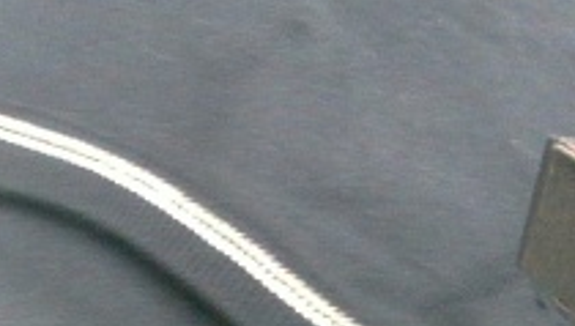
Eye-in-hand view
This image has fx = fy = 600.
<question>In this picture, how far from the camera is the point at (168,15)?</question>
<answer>0.225 metres</answer>
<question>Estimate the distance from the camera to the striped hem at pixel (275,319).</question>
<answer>0.151 metres</answer>
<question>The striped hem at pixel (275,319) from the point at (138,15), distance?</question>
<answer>0.128 metres</answer>
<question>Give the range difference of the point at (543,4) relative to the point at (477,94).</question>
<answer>0.066 metres</answer>
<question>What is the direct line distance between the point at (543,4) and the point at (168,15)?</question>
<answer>0.190 metres</answer>
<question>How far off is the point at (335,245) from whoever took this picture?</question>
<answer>0.176 metres</answer>
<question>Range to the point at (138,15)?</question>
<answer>0.219 metres</answer>
